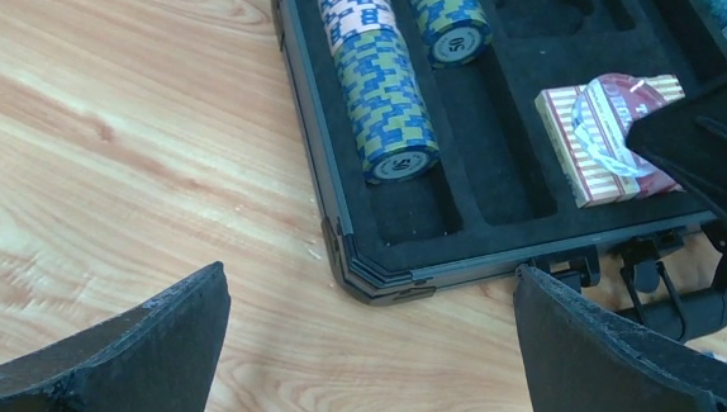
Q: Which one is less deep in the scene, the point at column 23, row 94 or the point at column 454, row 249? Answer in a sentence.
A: The point at column 454, row 249 is closer.
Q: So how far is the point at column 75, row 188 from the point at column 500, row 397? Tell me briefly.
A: Just about 9.6 in.
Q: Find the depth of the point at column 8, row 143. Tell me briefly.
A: Estimated at 11.3 in.
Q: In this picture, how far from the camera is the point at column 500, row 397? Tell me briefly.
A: Close to 11.0 in.
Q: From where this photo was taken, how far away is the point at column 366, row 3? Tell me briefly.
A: Somewhere near 11.0 in.
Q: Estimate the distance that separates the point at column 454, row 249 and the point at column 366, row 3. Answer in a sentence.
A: I'd say 5.2 in.
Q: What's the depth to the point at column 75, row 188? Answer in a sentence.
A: I'd estimate 11.2 in.
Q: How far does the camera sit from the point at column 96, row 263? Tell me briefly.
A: Roughly 10.7 in.
